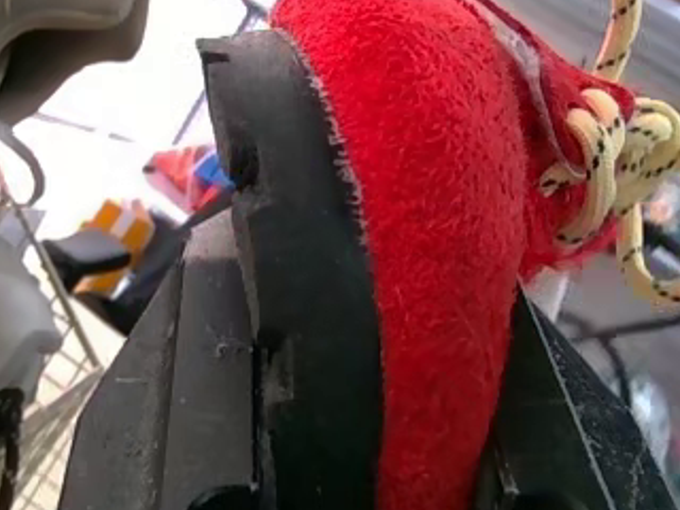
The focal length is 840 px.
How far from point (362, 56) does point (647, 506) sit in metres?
0.040

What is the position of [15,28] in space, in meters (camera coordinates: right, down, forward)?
(-0.101, -0.070, 0.246)

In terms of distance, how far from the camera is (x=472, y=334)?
0.214ft

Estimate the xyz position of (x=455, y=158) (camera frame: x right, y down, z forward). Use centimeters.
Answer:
(0.9, -0.8, 6.5)

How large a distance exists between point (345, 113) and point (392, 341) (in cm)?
1.9

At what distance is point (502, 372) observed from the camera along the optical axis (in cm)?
7.1

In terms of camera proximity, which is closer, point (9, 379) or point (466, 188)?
point (466, 188)

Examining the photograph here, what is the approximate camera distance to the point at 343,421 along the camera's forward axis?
64 mm

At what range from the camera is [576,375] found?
0.074 meters

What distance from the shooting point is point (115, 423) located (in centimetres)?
6.4

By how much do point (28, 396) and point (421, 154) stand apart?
0.252 metres

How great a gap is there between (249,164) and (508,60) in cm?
3.1

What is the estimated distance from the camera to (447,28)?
0.239 feet

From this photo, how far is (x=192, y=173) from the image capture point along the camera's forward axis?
5.729 ft

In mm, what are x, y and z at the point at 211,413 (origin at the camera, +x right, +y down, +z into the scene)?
(-10, 12, 63)

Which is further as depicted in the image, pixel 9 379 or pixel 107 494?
pixel 9 379

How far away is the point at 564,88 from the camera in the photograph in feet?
0.307

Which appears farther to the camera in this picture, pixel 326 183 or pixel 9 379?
pixel 9 379

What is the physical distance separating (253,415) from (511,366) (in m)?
0.023

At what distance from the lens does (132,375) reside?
0.068 metres
